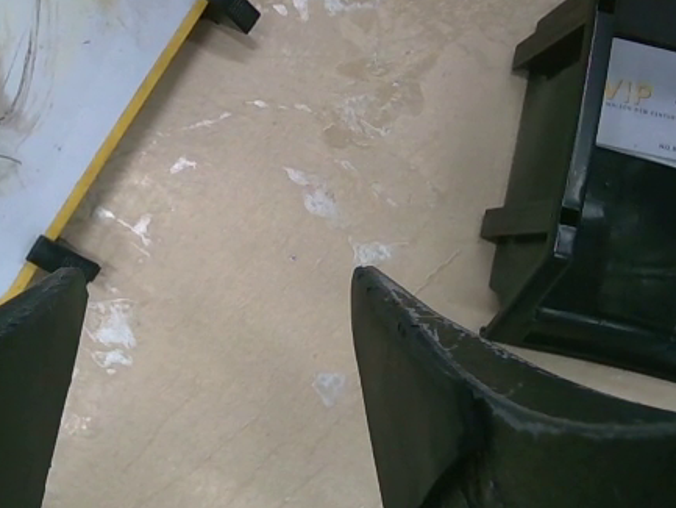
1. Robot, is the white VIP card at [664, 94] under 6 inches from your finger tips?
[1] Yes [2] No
[2] No
